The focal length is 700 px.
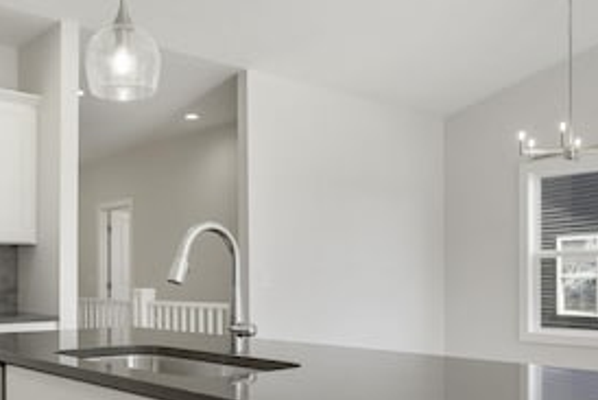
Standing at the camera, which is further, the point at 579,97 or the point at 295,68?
the point at 579,97

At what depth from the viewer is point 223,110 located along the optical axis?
21.5 feet

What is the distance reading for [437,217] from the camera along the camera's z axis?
24.7ft

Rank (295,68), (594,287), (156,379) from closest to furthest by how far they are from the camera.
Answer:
1. (156,379)
2. (295,68)
3. (594,287)

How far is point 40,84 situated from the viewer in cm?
454

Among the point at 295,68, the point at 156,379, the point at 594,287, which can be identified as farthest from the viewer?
the point at 594,287

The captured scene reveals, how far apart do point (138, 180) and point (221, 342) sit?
5.90 m

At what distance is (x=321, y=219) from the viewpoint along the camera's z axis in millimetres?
6113

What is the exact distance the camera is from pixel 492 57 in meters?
6.45

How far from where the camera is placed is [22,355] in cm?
193

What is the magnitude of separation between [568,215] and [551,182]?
0.35 meters

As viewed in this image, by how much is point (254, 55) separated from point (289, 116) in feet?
2.25

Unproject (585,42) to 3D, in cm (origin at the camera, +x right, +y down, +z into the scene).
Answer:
(240, -131, 669)

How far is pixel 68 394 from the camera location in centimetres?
175

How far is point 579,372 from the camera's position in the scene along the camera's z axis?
1.72 meters

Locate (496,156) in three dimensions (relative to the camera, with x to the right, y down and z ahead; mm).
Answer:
(1853, -388, 7270)

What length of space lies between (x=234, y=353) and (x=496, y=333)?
5.58 meters

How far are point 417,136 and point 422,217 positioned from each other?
2.62 feet

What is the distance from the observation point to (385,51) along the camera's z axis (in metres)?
5.78

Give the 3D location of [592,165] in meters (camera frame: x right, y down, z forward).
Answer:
(2.55, -0.27, 6.83)

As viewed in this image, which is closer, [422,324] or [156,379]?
[156,379]

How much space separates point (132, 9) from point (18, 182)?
4.30 feet
